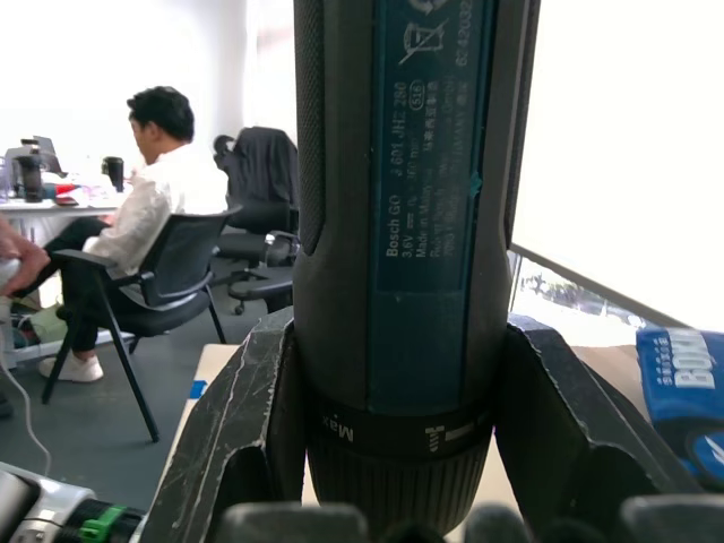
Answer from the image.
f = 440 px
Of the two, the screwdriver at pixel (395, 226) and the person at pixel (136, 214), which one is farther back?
the person
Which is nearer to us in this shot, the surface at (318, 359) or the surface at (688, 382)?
the surface at (318, 359)
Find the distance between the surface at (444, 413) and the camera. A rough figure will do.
7cm
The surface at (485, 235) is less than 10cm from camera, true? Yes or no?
yes
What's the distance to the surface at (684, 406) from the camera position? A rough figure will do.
54cm
